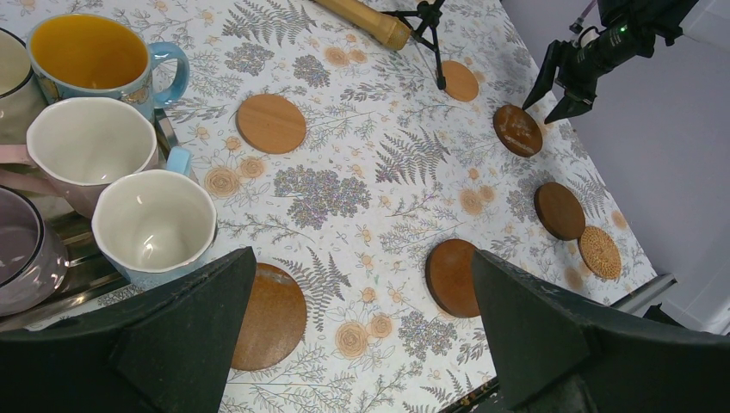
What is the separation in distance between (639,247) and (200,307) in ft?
2.78

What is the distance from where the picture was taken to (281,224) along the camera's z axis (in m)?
0.44

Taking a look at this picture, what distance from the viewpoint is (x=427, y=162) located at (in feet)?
1.90

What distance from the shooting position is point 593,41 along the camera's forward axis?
58.1 centimetres

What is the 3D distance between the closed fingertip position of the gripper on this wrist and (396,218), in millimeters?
368

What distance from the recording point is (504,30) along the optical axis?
830mm

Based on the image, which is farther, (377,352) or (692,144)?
(692,144)

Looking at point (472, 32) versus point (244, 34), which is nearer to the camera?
point (244, 34)

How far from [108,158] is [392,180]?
13.34 inches

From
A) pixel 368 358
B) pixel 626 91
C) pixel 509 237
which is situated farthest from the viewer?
pixel 626 91

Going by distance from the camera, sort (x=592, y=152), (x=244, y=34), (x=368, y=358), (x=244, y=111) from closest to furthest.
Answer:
(x=368, y=358)
(x=244, y=111)
(x=244, y=34)
(x=592, y=152)

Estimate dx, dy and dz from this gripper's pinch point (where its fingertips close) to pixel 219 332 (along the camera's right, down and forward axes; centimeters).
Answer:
(-4.3, 1.9, -3.5)

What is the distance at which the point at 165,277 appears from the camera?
279mm

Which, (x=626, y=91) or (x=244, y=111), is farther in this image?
(x=626, y=91)

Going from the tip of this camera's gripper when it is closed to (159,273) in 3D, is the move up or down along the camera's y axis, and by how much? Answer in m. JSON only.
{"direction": "down", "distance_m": 0.026}

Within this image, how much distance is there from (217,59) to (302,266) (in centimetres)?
30.4

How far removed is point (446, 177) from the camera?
58.2 cm

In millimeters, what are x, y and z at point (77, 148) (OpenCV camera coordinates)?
(-253, -54, 320)

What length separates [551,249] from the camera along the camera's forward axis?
61.5cm

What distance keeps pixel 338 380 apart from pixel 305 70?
16.81 inches

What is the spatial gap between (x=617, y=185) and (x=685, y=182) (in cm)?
11.0

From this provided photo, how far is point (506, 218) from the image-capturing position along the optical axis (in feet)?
1.97

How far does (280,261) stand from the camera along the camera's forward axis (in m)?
0.42

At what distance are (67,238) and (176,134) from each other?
0.512 feet

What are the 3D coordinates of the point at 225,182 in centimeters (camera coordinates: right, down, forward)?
(-16.7, -3.3, 43.5)

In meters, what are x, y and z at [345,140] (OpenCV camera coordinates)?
(-0.030, -0.100, 0.530)

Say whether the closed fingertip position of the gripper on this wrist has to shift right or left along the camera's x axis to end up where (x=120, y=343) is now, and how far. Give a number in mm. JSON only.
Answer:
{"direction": "left", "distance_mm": 44}
